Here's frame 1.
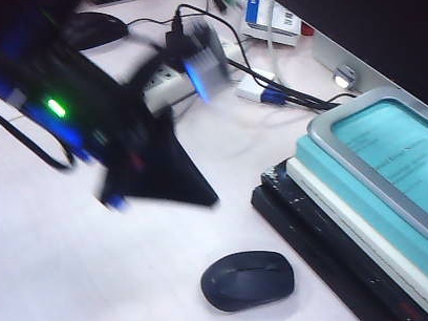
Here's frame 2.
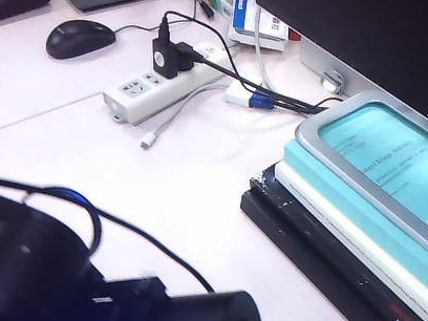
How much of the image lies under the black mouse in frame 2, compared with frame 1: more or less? more
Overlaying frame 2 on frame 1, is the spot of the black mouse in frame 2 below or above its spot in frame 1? above
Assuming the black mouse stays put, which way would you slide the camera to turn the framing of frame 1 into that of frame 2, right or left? right
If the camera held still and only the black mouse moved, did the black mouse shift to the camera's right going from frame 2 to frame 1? yes
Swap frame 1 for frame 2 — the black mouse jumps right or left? left
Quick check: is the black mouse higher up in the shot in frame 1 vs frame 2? no
